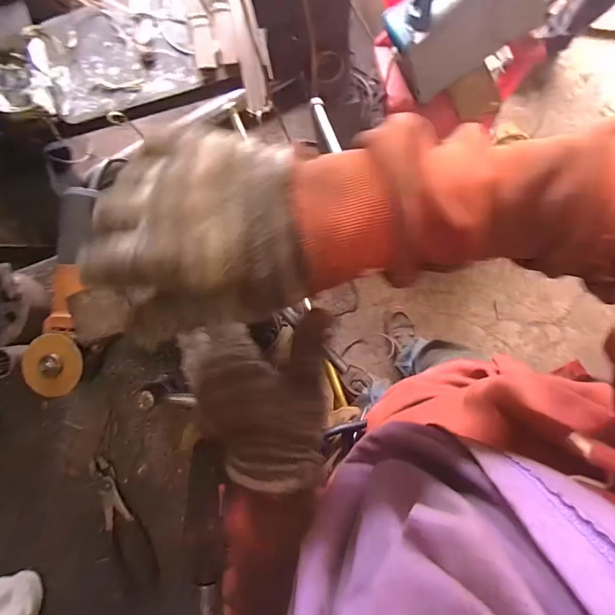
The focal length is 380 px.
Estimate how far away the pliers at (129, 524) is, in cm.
56.4
